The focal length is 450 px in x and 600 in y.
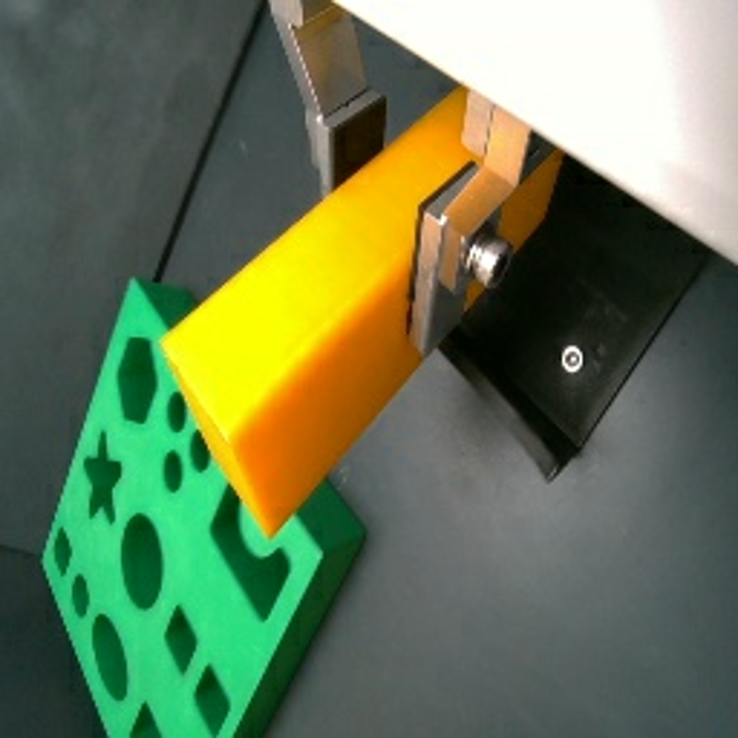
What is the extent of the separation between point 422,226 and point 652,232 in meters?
0.149

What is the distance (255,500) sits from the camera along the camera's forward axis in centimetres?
12.2

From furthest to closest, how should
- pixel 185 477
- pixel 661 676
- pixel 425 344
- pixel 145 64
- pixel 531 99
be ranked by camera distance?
pixel 145 64
pixel 185 477
pixel 661 676
pixel 425 344
pixel 531 99

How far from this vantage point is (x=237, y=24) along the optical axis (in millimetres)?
348

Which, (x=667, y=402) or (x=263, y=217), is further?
(x=263, y=217)

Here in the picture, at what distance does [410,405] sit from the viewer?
0.914 feet

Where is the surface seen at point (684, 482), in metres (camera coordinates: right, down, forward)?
(0.149, 0.038, 0.206)

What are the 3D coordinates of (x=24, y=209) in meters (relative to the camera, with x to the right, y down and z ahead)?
(-0.277, -0.101, 0.369)

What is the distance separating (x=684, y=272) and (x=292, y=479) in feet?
0.618

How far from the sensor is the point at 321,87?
13.1 centimetres

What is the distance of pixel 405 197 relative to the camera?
13.8 cm

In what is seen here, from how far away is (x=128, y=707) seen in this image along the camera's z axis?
1.105 ft

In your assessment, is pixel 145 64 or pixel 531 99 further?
pixel 145 64

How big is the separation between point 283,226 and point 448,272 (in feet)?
0.794

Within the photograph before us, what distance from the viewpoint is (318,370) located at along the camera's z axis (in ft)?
0.385

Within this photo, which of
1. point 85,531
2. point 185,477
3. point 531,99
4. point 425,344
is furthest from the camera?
point 85,531

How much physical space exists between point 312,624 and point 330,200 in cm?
22.6

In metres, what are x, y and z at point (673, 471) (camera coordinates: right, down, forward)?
(0.146, 0.035, 0.208)

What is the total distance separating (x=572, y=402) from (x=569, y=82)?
18.1cm

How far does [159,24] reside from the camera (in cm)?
33.9

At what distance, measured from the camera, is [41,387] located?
0.423 m

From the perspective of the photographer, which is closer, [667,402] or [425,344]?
[425,344]

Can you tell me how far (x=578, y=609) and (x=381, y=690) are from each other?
0.416 ft
